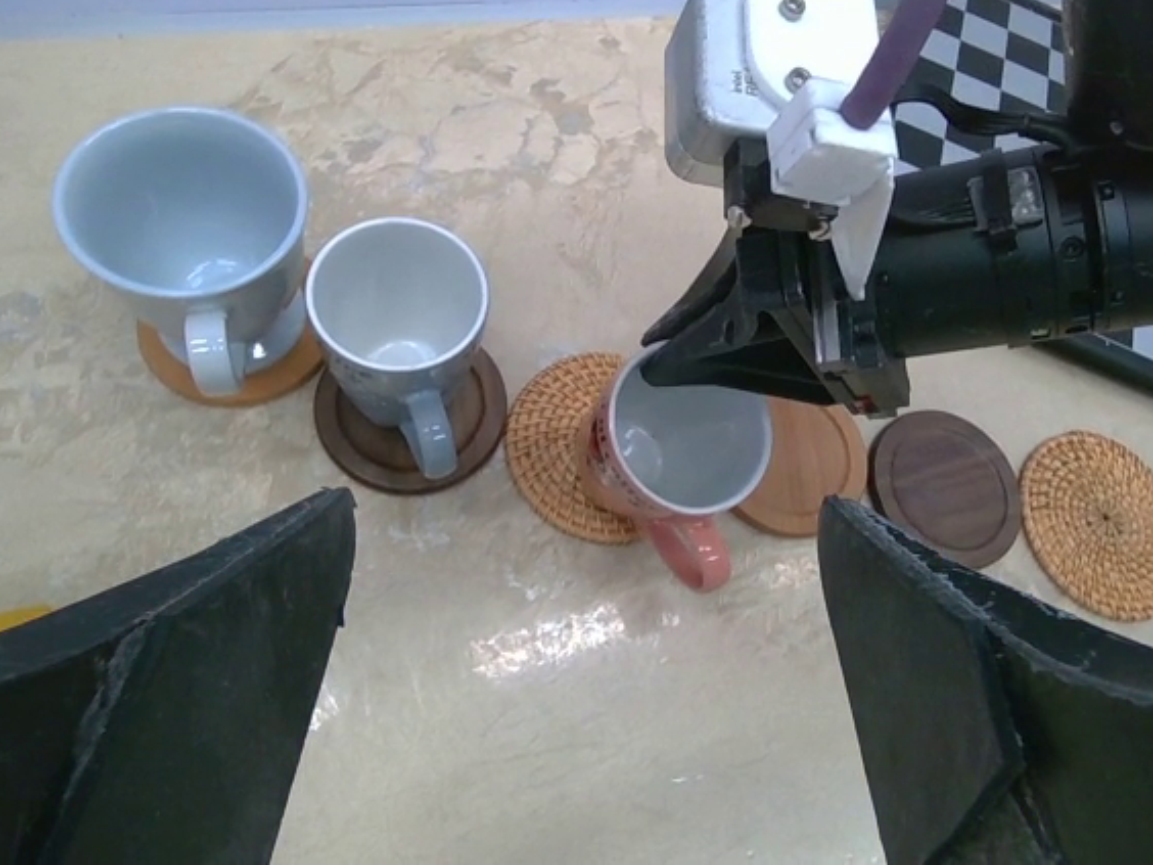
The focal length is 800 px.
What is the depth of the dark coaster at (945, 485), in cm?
42.4
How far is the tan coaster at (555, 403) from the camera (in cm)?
40.9
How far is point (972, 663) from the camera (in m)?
0.084
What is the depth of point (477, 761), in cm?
32.7
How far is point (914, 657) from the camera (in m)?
0.100
